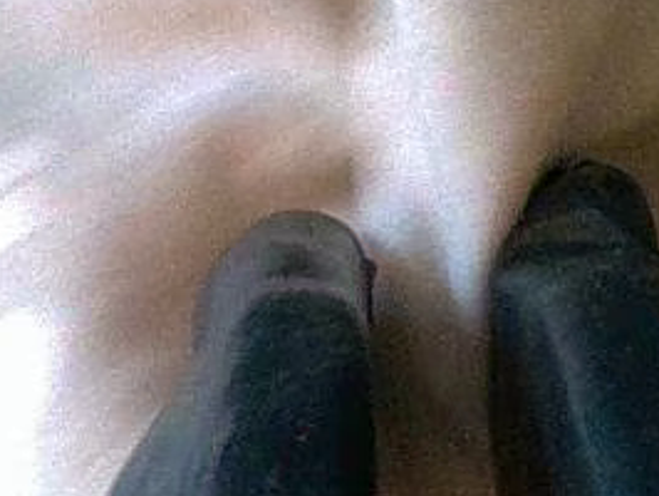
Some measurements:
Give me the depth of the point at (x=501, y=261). Depth: 7.6 centimeters.
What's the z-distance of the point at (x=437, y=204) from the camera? Roughly 8.1 centimeters.
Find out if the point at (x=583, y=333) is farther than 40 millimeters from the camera yes
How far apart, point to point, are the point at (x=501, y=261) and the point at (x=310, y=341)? Approximately 1.9 centimeters.
